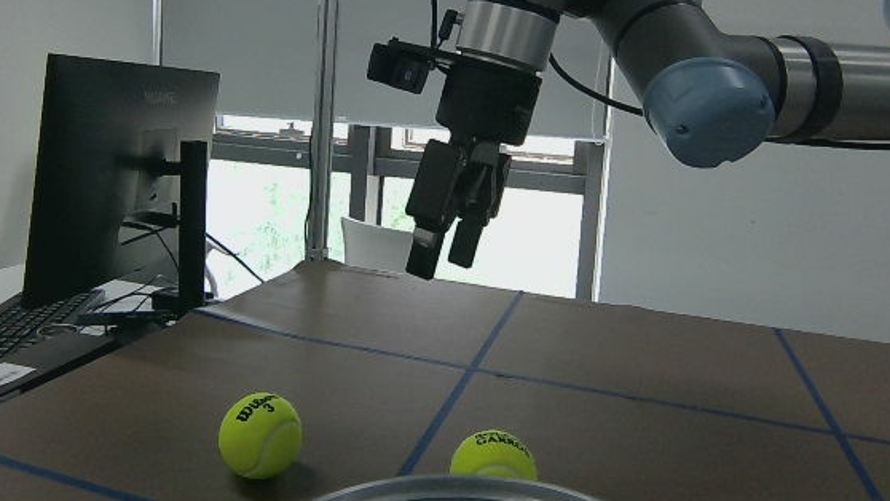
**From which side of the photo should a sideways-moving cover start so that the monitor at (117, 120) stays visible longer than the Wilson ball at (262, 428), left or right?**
Right.

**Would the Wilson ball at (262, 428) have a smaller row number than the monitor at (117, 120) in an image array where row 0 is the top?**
No.

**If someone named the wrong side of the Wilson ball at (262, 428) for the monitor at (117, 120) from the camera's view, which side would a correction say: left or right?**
Left.

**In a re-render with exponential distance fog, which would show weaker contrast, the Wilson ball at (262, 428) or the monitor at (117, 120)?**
The monitor.

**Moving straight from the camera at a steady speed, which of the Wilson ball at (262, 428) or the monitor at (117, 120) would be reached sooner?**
The Wilson ball.

